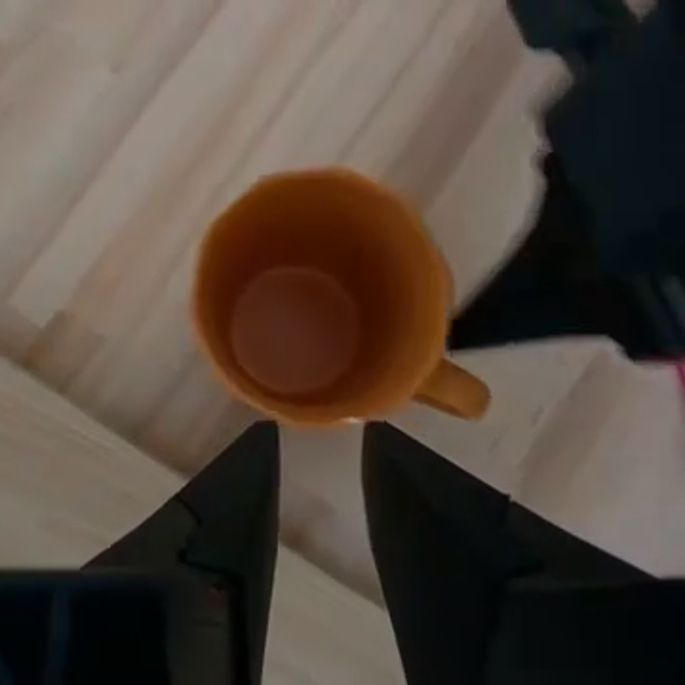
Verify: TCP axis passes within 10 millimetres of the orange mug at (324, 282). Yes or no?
No.
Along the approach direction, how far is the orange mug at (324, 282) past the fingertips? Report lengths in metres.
0.192 metres along the approach axis.
